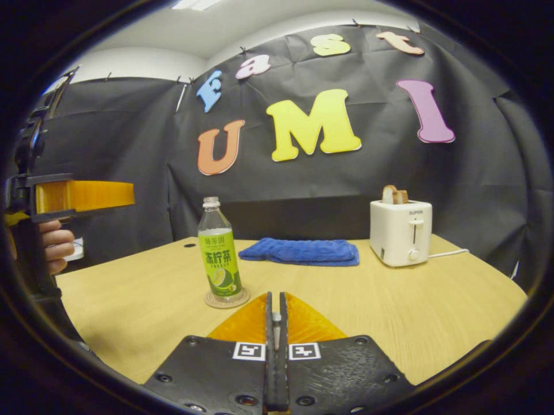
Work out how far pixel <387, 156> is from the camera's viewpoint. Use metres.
0.508 m.
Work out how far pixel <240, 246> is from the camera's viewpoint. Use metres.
0.686 m.
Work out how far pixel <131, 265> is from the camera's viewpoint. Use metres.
0.463 m.
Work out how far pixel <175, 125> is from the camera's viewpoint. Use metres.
1.056 m.
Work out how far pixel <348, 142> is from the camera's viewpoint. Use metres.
0.571 m.
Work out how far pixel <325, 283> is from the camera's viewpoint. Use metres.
0.348 m.
